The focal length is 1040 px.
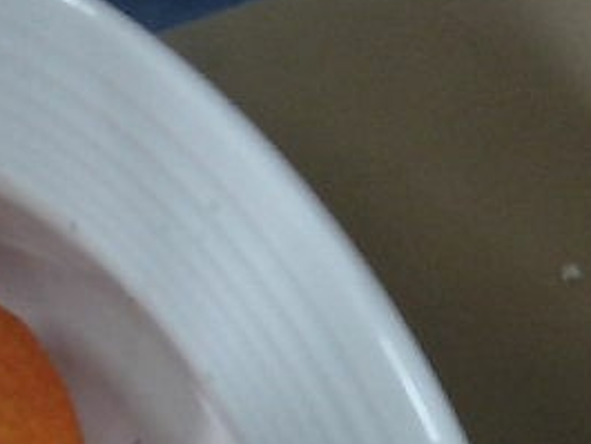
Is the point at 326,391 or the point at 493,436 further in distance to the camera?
the point at 493,436

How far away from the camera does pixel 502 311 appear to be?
0.452 ft

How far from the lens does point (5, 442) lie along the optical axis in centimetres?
13.8

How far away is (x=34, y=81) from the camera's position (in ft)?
0.43

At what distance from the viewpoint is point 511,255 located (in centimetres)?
13.6

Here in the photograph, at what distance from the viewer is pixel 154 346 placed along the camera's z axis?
0.15 m

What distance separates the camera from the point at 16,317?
0.549 feet

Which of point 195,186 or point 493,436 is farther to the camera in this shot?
point 493,436

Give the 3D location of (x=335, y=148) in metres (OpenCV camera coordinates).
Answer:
(0.006, -0.010, 0.147)

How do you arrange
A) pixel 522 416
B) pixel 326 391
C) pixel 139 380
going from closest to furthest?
pixel 326 391, pixel 522 416, pixel 139 380

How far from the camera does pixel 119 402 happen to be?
16.5 centimetres

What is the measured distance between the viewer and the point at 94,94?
4.93 inches

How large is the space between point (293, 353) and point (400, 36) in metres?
0.05

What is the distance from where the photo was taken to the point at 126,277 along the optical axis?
13.1 cm

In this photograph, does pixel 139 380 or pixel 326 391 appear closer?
pixel 326 391

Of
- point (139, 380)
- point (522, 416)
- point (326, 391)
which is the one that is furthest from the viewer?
point (139, 380)

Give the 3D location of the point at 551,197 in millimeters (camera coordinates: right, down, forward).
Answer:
(32, -3, 133)

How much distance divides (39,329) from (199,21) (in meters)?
0.06

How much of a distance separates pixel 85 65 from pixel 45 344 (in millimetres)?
63

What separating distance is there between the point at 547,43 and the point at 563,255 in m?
0.03

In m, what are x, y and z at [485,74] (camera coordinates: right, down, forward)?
(0.024, -0.018, 0.135)

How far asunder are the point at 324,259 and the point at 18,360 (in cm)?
6.1
